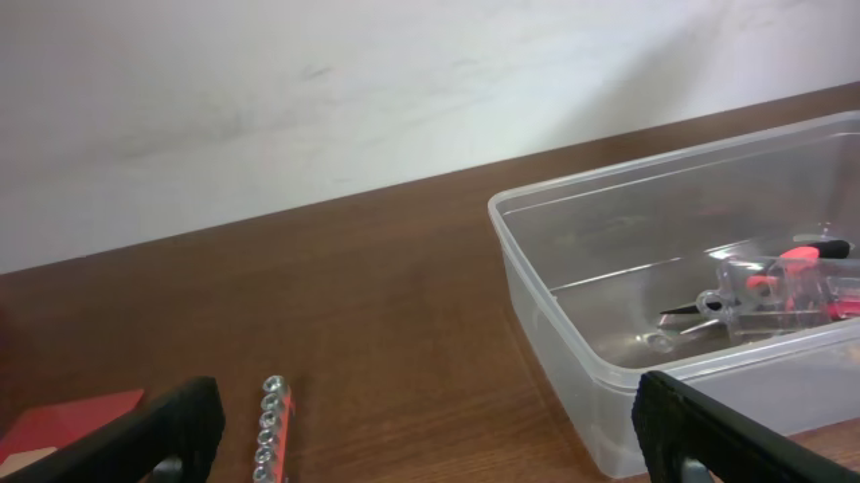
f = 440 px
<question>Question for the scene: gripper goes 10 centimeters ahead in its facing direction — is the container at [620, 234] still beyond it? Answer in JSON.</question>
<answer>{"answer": true}</answer>
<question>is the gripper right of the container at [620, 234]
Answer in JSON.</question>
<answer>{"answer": false}</answer>
